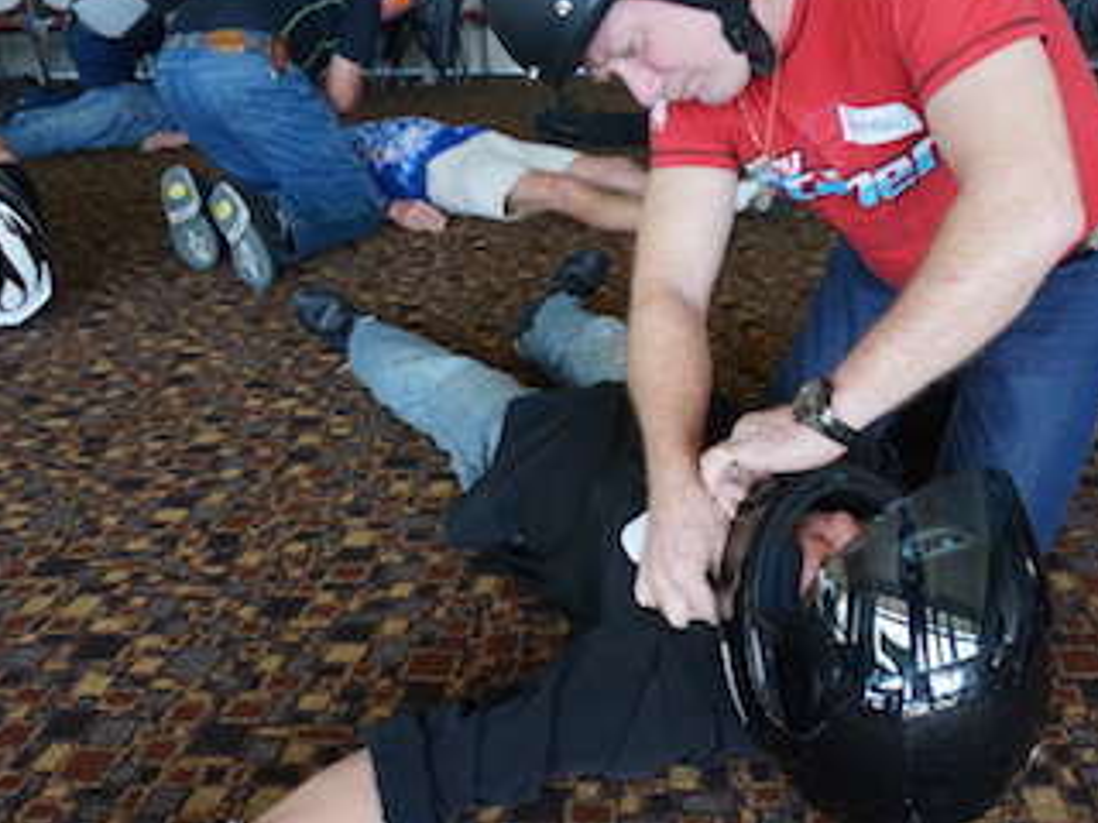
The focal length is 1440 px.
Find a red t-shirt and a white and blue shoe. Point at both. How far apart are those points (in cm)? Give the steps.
Red t-shirt: at (890, 66), depth ~ 147.5 cm
White and blue shoe: at (245, 234), depth ~ 293.4 cm
Offset in the image plane ~ 111.8 cm
Depth offset = 293.4 - 147.5 = 145.9 cm
Straight-line distance = sqrt(offset in the image plane**2 + depth offset**2) = sqrt(111.8**2 + 145.9**2) = 183.8 cm
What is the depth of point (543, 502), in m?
1.731
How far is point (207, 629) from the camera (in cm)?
173.4
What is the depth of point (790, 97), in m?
1.542
